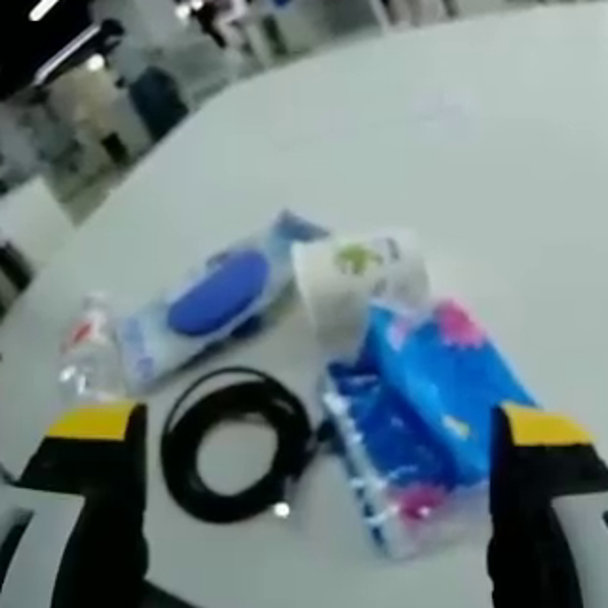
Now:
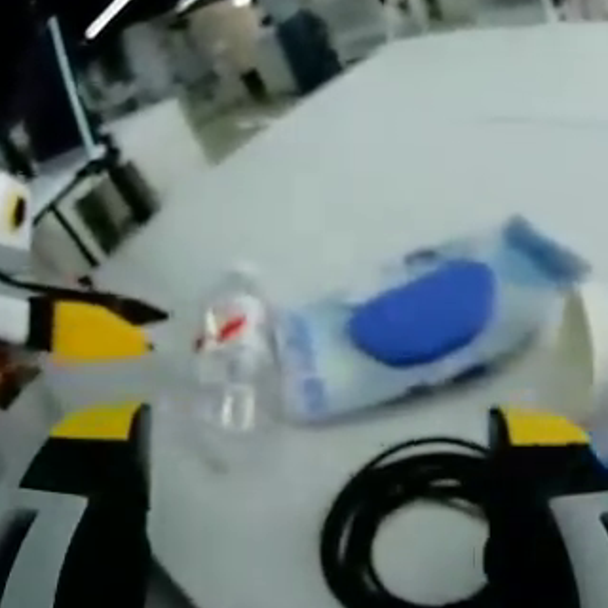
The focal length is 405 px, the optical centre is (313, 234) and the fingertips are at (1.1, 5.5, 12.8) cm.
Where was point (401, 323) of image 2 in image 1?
[199, 305]
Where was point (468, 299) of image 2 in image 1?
[245, 278]
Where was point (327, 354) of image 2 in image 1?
[153, 339]
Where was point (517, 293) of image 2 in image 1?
[282, 264]
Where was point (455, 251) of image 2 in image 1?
[240, 248]
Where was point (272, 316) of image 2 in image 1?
[113, 321]
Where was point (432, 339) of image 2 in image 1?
[220, 310]
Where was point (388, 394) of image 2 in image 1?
[191, 354]
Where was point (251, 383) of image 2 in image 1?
[99, 368]
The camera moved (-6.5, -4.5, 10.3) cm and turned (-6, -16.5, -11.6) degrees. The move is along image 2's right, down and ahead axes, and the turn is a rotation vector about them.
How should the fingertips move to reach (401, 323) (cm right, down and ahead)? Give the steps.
Match in image 1: (199, 305)
Lens distortion: too large to triangulate
Depth ≈ 26.8 cm
Right of the camera ≈ 6.1 cm
Down from the camera ≈ 6.2 cm
From the fingertips = (right, down, depth) - fingertips = (6.1, 6.2, 26.8) - (1.1, 5.5, 12.8) = (5.0, 0.7, 14.0) cm
Between the fingers? no
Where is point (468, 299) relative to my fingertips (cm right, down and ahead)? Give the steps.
Match in image 1: (245, 278)
Lens distortion: too large to triangulate
Depth ≈ 25.9 cm
Right of the camera ≈ 10.6 cm
Down from the camera ≈ 4.4 cm
From the fingertips = (right, down, depth) - fingertips = (10.6, 4.4, 25.9) - (1.1, 5.5, 12.8) = (9.5, -1.1, 13.1) cm
Between the fingers? no
